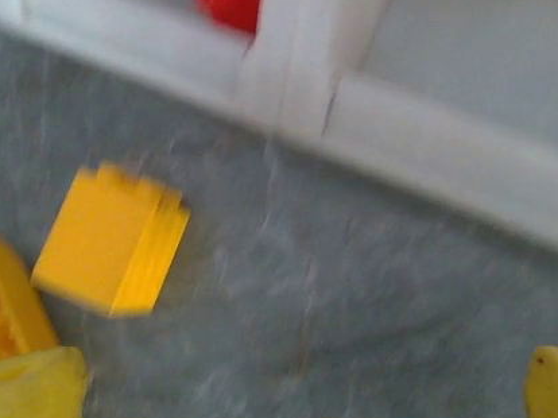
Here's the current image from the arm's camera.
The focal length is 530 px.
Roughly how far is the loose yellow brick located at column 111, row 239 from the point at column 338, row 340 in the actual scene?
8.5 centimeters

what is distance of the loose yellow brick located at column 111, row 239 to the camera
17.5 centimeters

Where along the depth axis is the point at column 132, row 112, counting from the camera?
21.7 centimeters

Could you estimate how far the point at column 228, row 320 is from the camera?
19.6 centimeters

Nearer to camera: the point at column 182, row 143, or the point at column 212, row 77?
The point at column 212, row 77

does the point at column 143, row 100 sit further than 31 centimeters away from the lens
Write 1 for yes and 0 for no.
0

